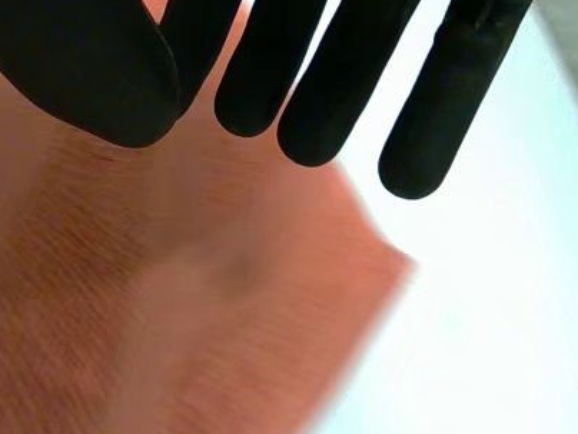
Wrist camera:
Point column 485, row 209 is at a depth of 344 millimeters.
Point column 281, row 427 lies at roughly 194 millimeters from the camera.
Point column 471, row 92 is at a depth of 122 millimeters.
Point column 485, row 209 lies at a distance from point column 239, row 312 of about 203 millimeters.
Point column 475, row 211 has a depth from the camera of 335 millimeters.
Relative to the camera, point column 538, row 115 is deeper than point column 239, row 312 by 274 millimeters.
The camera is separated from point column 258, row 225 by 213 millimeters.
